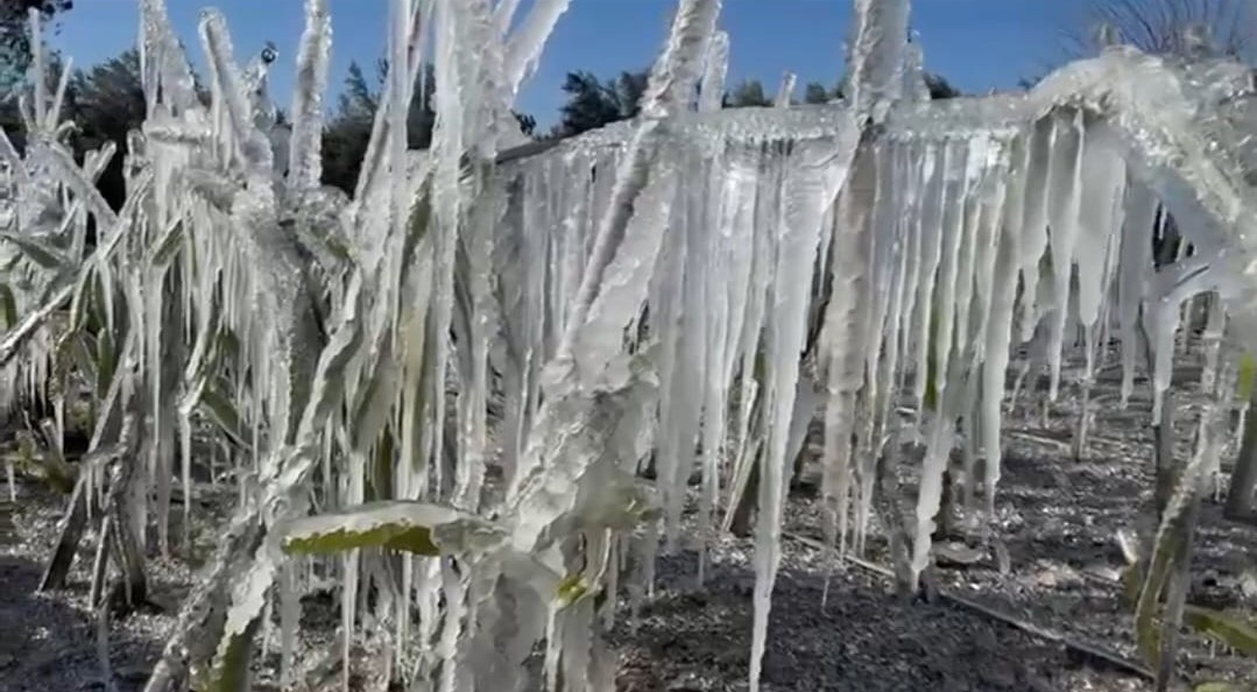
Prompt: The green leaf at x=393, y=530 — depth?
[A] 5.79 m [B] 2.42 m [C] 3.74 m [D] 1.56 m
Response: D

Prompt: Relative to the point at x=1226, y=105, how far back does the point at x=388, y=352 sit?
[A] 0.09 m [B] 0.30 m [C] 0.55 m [D] 0.16 m
Response: C

Prompt: How distant is the green leaf at x=393, y=530 from the point at x=912, y=182?
[A] 1.14 m [B] 0.27 m [C] 0.56 m [D] 0.13 m
Response: C

